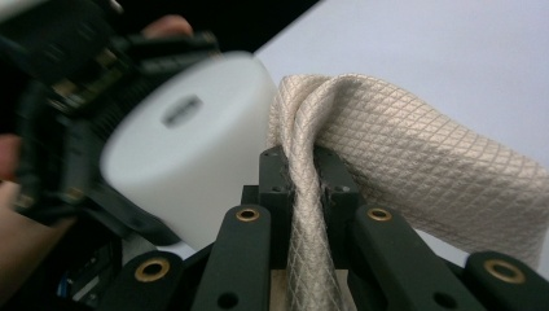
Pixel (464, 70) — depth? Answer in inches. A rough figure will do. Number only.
9
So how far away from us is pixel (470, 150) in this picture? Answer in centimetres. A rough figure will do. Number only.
8
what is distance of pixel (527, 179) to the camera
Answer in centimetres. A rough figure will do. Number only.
8
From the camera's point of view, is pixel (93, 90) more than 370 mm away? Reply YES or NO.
NO
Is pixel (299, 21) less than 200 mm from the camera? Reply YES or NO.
NO
